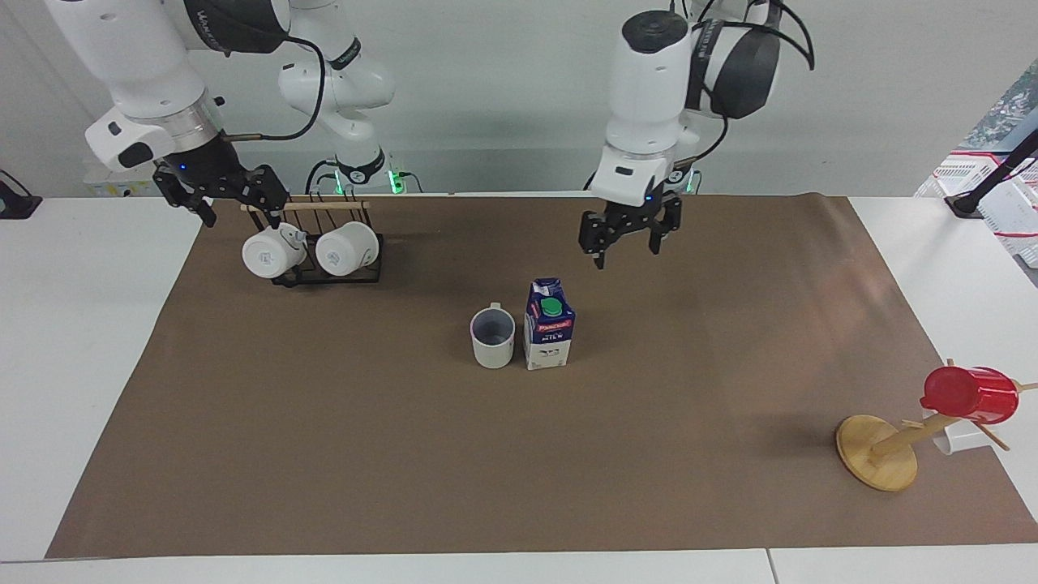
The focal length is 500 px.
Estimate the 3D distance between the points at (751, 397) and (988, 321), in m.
0.59
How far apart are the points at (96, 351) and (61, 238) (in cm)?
36.9
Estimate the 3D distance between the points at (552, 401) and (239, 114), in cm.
154.0
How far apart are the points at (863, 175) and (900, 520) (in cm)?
173.0
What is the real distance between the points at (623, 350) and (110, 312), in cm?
105.2
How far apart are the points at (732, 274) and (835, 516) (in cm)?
50.2
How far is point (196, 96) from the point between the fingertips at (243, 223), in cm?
22.0
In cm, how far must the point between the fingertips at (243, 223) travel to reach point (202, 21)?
28.0
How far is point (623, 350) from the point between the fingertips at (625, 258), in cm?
28.2
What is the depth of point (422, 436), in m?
0.89
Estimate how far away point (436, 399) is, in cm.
92.7
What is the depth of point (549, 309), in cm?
82.3
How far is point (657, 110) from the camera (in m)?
0.54
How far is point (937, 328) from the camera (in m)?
1.05
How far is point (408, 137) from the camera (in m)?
1.83
